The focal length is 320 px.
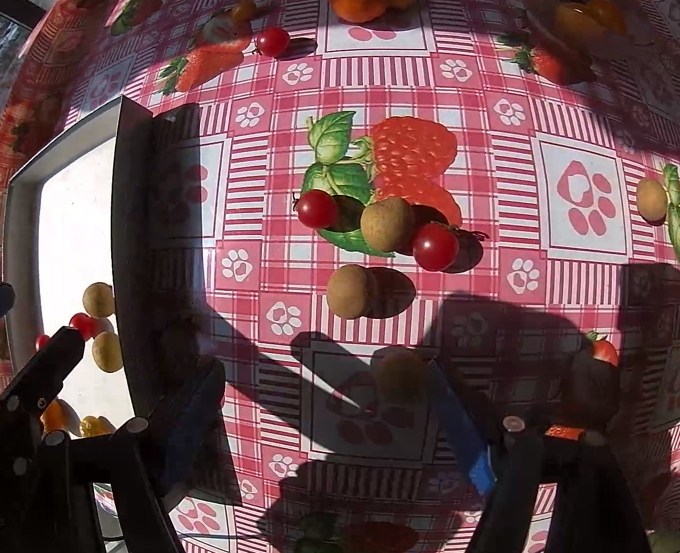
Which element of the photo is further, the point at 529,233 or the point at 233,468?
the point at 233,468

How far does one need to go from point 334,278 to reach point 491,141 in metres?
0.114

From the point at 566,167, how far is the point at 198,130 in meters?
0.230

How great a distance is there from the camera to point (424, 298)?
15.4 cm

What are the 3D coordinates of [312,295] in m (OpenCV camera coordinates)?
(-0.014, 0.010, 0.163)

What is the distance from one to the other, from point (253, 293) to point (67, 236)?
191 mm

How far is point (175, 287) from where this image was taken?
17.8 cm

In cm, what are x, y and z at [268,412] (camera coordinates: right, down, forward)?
(-4.1, 7.9, 16.7)

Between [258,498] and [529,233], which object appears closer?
[529,233]

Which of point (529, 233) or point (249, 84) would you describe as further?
point (249, 84)

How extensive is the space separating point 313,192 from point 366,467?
0.502ft

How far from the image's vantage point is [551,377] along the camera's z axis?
14.1 cm

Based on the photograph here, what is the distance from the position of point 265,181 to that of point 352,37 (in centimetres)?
11.3

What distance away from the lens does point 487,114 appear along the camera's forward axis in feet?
0.484

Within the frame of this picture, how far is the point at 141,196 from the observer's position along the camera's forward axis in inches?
6.89

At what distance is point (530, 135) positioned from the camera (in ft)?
0.469

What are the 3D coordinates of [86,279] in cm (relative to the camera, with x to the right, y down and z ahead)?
(-19.7, 0.2, 18.8)

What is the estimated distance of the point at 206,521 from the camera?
175 millimetres

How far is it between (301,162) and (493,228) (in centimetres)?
10.8

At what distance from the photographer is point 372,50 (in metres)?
0.159

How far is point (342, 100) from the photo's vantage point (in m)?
0.162
